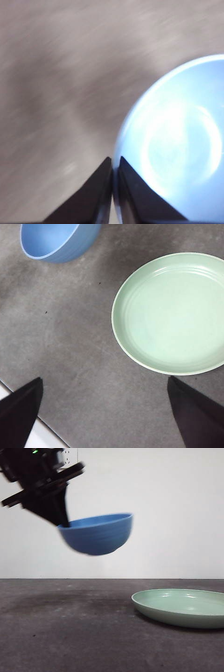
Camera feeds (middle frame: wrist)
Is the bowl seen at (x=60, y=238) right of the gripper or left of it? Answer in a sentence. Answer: From the hand's current position, the bowl seen at (x=60, y=238) is to the left.
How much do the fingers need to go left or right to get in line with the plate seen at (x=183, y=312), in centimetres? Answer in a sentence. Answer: To line the gripper up with the plate seen at (x=183, y=312), it needs to move 12.1 centimetres right.
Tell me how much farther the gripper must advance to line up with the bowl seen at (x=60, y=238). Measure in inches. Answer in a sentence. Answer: Only counting the approach direction, the bowl seen at (x=60, y=238) is forward of the fingertip plane by 14.0 inches.
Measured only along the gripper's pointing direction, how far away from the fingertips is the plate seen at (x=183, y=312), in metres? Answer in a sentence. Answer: Projected onto the approach axis, the distance from the fingertips to the plate seen at (x=183, y=312) comes to 0.220 metres.
